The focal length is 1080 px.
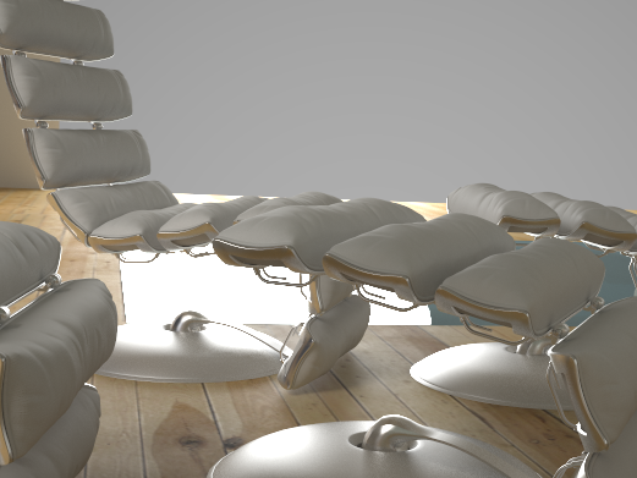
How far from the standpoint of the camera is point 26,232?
5.14 ft

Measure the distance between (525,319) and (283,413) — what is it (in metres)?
0.88

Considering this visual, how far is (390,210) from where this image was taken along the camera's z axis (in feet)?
5.93

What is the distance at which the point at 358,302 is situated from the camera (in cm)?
266

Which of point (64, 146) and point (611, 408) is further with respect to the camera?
point (64, 146)

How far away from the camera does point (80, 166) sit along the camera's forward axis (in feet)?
7.91

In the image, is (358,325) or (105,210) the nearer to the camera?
(105,210)

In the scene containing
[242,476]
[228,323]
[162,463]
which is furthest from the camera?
[228,323]

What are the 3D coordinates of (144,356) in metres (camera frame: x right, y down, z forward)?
(-0.38, 0.26, 2.37)

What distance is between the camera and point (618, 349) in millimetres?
1374

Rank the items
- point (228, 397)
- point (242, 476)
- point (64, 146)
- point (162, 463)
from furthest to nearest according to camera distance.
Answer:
point (64, 146), point (228, 397), point (162, 463), point (242, 476)

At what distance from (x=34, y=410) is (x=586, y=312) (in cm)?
255

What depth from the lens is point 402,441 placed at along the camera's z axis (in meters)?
1.67

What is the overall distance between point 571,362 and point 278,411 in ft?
3.03

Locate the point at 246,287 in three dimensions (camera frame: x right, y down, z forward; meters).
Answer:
(-0.24, 0.16, 3.64)

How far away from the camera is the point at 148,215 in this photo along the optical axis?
7.78 feet

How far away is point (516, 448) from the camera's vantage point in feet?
6.31

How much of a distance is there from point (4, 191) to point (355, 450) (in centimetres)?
614

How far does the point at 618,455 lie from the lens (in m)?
1.46

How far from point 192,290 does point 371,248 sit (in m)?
2.20

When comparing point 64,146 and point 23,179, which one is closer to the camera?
point 64,146

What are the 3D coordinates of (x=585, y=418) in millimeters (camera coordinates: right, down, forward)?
(321, 217, 1290)

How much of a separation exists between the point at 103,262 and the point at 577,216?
2.34 metres
